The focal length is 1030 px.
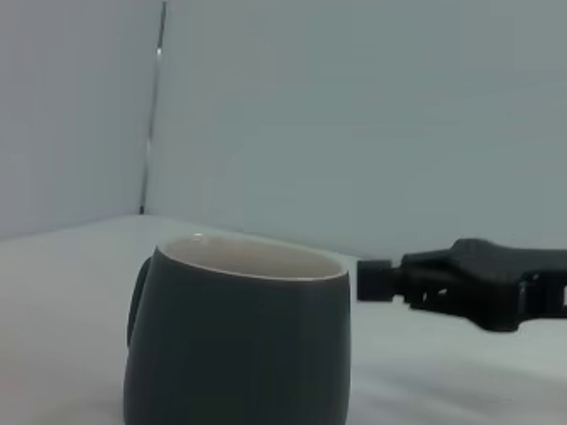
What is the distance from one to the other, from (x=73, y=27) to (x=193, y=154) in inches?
8.19

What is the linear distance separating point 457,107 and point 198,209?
0.272 metres

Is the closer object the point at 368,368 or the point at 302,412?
the point at 302,412

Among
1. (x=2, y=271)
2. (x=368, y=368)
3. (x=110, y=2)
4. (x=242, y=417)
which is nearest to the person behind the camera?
(x=242, y=417)

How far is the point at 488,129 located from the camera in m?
0.892

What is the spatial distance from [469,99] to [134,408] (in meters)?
0.551

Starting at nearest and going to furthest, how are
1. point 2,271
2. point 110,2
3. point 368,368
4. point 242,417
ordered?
point 242,417
point 368,368
point 2,271
point 110,2

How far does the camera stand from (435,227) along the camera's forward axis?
36.13 inches

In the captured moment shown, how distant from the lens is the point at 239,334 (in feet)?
1.319

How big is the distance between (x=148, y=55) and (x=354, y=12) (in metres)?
0.201

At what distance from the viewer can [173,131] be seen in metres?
1.009

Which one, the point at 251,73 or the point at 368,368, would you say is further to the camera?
the point at 251,73

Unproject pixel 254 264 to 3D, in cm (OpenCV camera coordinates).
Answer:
(-1.3, 2.4, 47.6)

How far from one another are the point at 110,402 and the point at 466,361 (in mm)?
244

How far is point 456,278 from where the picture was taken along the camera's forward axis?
1.695ft

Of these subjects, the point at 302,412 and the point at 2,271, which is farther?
the point at 2,271

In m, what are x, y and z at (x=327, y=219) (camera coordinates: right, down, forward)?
(0.041, 0.006, 0.957)

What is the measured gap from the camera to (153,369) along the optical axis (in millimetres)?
413

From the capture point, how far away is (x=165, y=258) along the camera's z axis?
1.364ft

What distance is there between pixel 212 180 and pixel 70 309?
374mm

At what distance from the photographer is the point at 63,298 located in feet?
2.171

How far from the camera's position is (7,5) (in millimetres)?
751

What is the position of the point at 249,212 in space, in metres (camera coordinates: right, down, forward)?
(-0.032, 0.000, 0.986)
